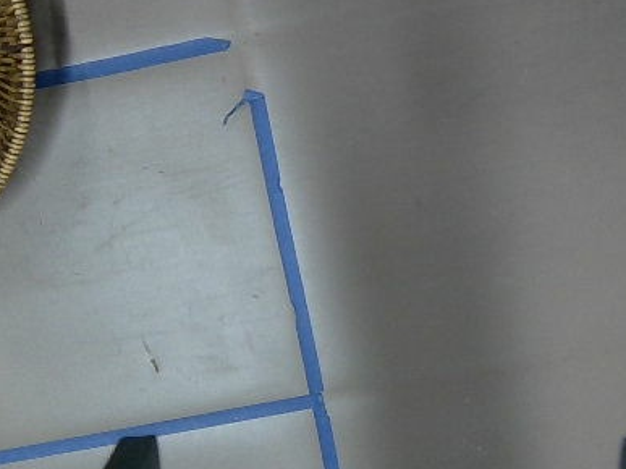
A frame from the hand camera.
Looking at this photo, what's the depth of the surface at column 131, row 198? In centimetres, please. No need to be exact. Return JSON.
=> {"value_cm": 47}
How far from the camera would you say the surface at column 280, row 325 is? In centimetres, please. No need to be exact. Return JSON.
=> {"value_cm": 49}
Is the surface at column 558, row 450 at less than 20 cm from the camera? Return JSON.
=> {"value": false}
Checking: how far is the surface at column 542, row 25 from my camera right now? In centimetres, please. No need to be exact. Return JSON.
=> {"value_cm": 44}
Distance of the surface at column 558, row 450 relative to the surface at column 290, row 230? In centimetres, please. No need to be exact. Return JSON.
=> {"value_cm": 23}
So how far away from us is the surface at column 101, row 196 in this picture? In centimetres, please. No need to be exact. Return JSON.
=> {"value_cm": 47}
